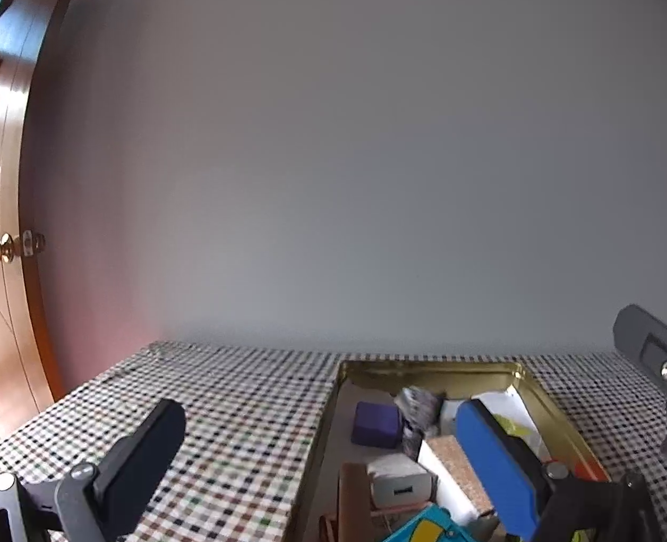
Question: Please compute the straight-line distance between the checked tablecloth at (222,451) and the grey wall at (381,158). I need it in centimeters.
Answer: 40.2 cm.

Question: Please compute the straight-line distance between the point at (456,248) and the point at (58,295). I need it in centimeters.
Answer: 84.8 cm.

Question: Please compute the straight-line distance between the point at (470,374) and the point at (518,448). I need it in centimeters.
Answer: 25.1 cm.

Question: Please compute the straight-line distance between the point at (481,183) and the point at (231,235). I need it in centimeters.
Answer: 37.7 cm.

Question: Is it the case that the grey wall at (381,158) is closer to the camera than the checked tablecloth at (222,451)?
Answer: No.

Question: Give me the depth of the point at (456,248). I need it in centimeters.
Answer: 43.3 cm.

